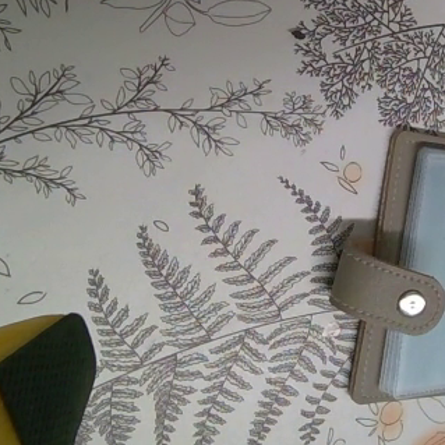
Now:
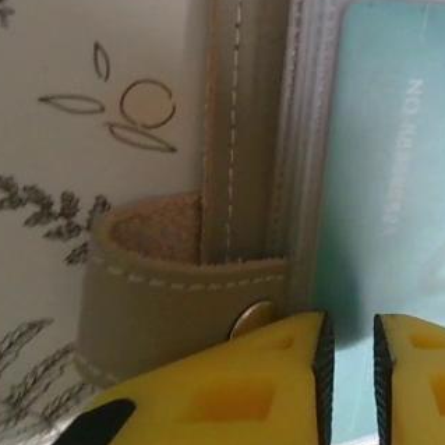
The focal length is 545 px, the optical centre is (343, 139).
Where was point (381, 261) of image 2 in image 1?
[431, 261]
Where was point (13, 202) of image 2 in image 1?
[300, 200]
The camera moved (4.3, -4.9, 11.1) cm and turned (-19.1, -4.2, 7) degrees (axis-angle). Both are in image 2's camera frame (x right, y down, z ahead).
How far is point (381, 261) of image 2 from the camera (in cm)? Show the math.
Same point in image 1: (431, 261)
Lens distortion: small
With the camera's turn undone = (431, 261) rotated by (19.1, 4.2, -7) degrees = (474, 64)
Disparity in y = 64 - 261 = -197 px
Pixels from centre = 64 - 139 = -75 px
Depth = (focal length · move down - pixels from centre · move ahead) / disparity = (545 · (-4.9) - (-75) · 11.1) / (-197) = (-2670.5 - (-832.5)) / (-197) = -1838 / (-197) = 9.3 cm
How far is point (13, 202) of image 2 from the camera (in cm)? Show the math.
Same point in image 1: (300, 200)
Lens distortion: too large to triangulate
Depth by eye ≈ 7.4 cm
